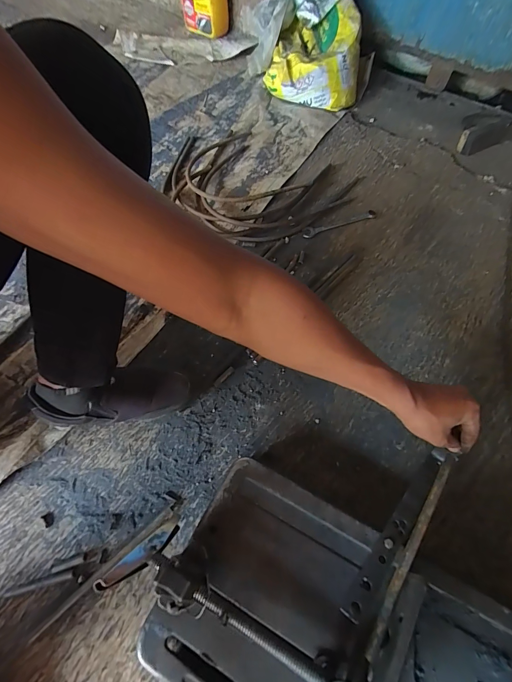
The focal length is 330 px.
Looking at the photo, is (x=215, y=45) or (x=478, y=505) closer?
(x=478, y=505)

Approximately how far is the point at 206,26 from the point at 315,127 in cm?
71.2

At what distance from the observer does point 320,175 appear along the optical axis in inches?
33.75

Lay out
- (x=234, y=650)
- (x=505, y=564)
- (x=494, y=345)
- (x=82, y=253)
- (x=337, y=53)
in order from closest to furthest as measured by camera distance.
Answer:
(x=82, y=253), (x=234, y=650), (x=505, y=564), (x=494, y=345), (x=337, y=53)

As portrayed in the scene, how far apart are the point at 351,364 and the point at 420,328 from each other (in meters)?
0.39

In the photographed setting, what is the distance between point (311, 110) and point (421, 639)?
1243 mm

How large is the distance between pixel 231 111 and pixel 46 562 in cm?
120.8

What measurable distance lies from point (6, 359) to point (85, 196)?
0.61 metres

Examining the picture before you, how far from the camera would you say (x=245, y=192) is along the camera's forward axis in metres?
0.85

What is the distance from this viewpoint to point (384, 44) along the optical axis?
3.498 ft

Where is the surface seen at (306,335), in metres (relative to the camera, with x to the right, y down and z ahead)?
(0.048, -0.005, 0.310)

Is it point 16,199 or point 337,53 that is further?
point 337,53

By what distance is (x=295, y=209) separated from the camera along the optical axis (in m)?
0.79

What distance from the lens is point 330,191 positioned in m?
0.85

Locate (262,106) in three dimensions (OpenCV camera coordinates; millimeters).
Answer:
(20, -747, 1045)

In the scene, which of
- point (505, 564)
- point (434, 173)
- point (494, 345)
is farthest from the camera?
point (434, 173)

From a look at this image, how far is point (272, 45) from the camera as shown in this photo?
980 millimetres

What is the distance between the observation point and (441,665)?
360 mm

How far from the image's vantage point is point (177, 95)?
107.0 centimetres

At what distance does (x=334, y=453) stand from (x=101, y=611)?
392mm

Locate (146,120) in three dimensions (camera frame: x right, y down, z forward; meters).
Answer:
(-0.103, -0.207, 0.308)

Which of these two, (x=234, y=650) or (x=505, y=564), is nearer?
(x=234, y=650)

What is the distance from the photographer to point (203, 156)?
2.995 feet
